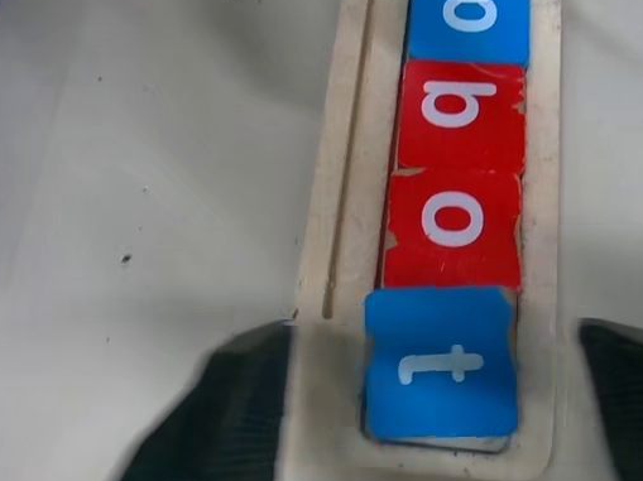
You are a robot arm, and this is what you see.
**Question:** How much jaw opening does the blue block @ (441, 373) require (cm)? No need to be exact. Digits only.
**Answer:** 3

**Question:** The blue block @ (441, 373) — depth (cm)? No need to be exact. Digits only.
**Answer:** 10

